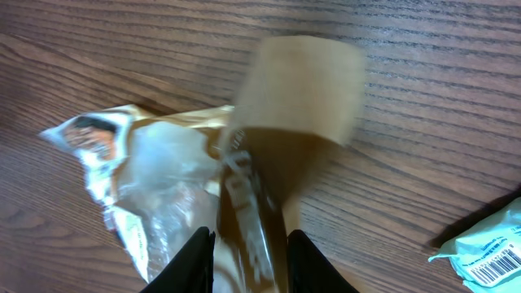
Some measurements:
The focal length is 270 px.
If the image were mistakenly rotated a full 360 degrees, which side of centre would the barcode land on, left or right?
Right

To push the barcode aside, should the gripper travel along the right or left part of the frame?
Right

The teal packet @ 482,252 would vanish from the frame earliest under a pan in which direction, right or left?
Left

